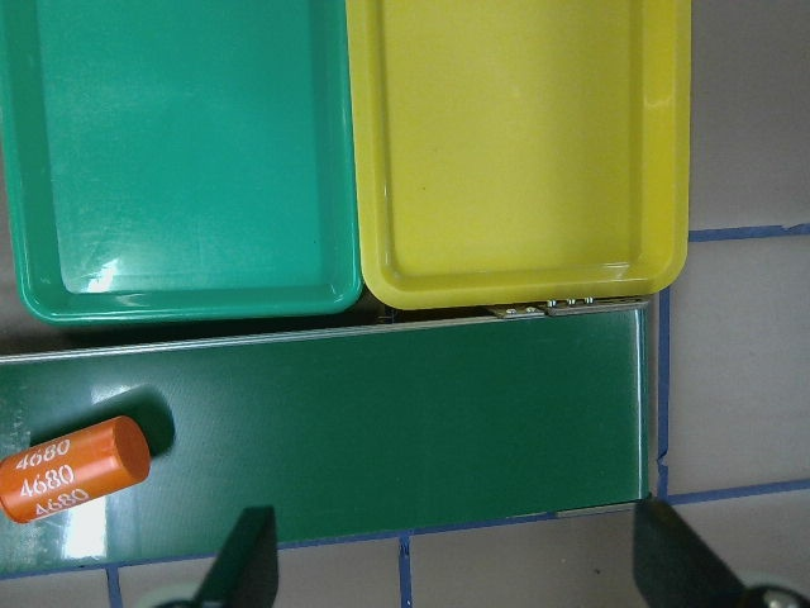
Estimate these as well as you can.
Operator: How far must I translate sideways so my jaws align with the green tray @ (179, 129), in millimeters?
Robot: Left: 185 millimeters.
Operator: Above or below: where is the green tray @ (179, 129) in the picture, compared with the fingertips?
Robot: Above.
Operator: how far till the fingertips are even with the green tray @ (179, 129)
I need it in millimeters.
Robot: Around 302 millimeters.
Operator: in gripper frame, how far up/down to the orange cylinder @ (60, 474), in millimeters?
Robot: Down: 78 millimeters.
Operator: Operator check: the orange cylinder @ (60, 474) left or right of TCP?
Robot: Left.
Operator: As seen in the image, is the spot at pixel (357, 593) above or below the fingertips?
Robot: Below.
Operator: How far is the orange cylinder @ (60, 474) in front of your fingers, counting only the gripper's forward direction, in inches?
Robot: Around 8.4 inches.
